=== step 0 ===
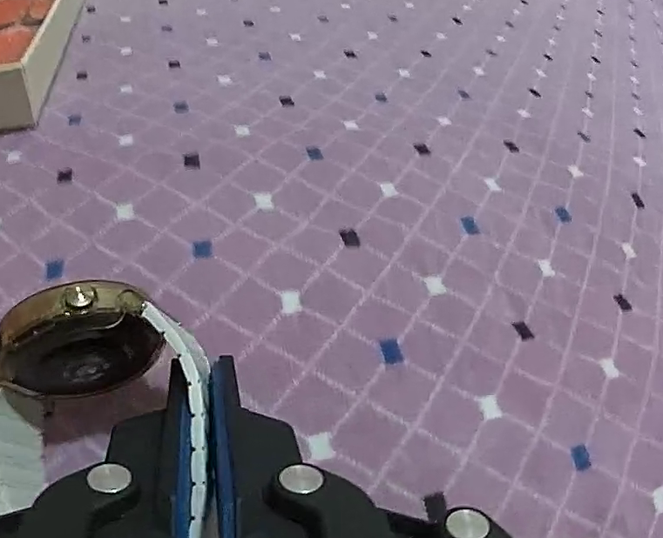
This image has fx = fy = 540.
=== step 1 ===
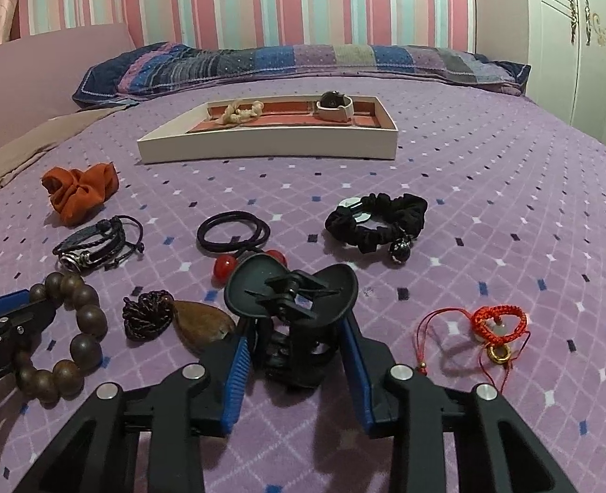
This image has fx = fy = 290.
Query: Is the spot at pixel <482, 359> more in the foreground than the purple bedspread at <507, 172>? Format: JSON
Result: {"result": true}
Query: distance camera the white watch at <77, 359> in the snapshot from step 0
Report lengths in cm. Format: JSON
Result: {"result_cm": 12.0}
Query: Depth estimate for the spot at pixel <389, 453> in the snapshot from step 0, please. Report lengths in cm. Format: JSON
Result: {"result_cm": 14.6}
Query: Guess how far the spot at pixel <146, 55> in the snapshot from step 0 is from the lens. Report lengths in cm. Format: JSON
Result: {"result_cm": 28.4}
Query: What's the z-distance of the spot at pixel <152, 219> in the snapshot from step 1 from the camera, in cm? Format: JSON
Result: {"result_cm": 22.6}
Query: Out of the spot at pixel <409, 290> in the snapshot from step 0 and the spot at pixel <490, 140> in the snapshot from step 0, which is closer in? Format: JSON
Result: {"result": "spot at pixel <409, 290> in the snapshot from step 0"}
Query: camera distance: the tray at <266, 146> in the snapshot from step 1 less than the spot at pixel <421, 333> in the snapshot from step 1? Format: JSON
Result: {"result": false}
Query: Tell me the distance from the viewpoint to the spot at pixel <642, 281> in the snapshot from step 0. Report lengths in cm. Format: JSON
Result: {"result_cm": 20.7}
